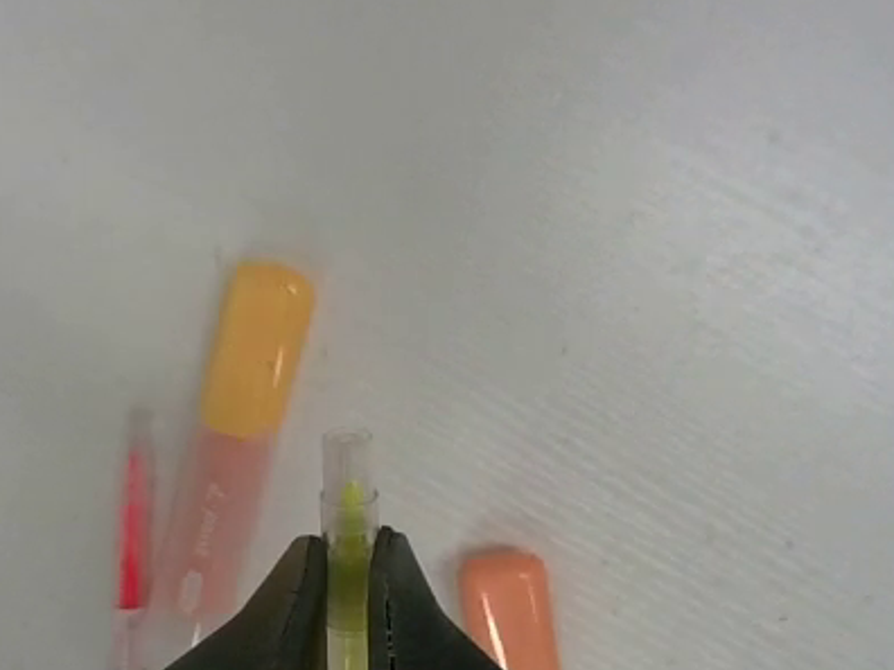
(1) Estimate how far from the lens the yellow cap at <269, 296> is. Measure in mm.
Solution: 232
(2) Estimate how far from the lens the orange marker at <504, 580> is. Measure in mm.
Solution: 236
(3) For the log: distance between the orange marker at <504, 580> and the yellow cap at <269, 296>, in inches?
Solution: 3.8
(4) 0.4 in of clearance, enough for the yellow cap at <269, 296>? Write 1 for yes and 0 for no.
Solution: 0
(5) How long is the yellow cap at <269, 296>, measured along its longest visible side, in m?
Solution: 0.047
